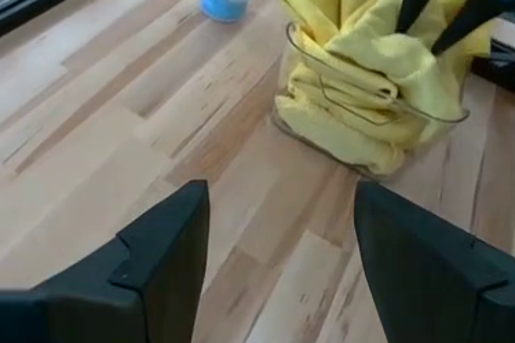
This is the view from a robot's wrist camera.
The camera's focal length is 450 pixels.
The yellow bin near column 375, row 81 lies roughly 0.28 m from the fingertips.
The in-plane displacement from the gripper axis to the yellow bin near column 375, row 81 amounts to 0.10 m right and 0.04 m down.
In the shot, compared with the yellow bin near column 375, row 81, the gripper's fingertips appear lower.
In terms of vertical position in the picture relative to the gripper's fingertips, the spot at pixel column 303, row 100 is further up.
